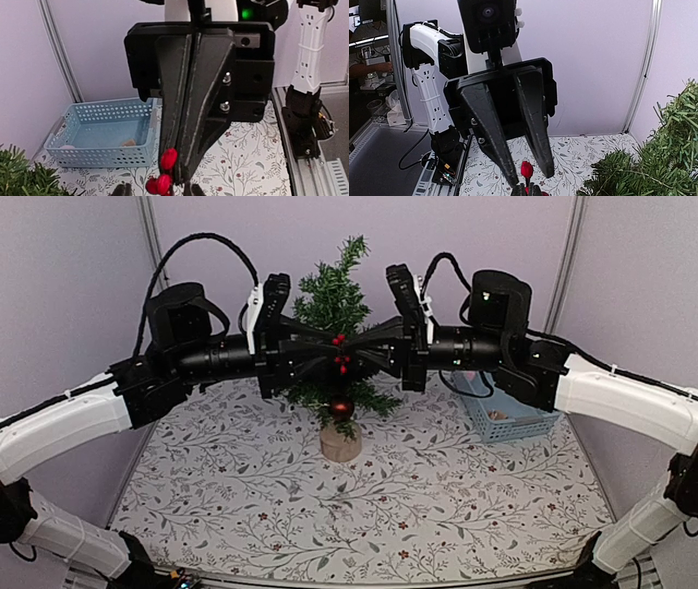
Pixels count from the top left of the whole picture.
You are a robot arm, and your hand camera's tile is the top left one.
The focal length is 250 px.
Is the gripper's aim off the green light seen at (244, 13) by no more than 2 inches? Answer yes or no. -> No.
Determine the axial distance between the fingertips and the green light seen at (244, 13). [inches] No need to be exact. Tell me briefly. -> 7 inches more.
